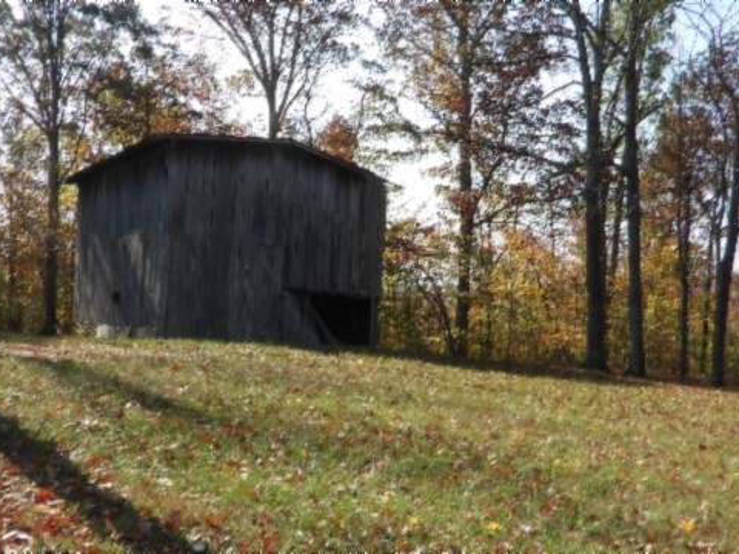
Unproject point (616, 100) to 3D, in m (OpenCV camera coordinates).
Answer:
(9.35, -6.68, 29.18)

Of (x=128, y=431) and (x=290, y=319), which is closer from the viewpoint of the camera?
(x=128, y=431)

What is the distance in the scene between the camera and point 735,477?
947 centimetres

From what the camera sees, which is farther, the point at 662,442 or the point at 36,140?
the point at 36,140

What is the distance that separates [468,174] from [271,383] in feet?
69.7

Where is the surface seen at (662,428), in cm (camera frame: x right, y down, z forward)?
(482, 249, 1269)

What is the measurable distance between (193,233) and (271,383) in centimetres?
1044

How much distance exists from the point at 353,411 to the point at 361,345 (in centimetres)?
1516

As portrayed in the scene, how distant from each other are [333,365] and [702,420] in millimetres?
7595

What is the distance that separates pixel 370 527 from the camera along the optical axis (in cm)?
688

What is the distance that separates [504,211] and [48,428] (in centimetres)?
2610

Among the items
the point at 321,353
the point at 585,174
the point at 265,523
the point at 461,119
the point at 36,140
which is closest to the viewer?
the point at 265,523

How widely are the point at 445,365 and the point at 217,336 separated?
679cm

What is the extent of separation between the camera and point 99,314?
2622cm

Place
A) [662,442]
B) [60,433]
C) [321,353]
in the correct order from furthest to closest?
[321,353]
[662,442]
[60,433]

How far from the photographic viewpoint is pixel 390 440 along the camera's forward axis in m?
9.83

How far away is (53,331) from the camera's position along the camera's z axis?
3123 centimetres

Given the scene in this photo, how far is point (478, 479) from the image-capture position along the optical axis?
8.64m

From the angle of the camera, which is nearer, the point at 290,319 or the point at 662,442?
the point at 662,442

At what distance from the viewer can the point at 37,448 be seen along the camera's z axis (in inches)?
337

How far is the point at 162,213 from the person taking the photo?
22929 mm

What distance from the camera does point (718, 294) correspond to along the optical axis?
23650mm

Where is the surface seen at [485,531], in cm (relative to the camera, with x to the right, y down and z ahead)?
(106, 234, 703)
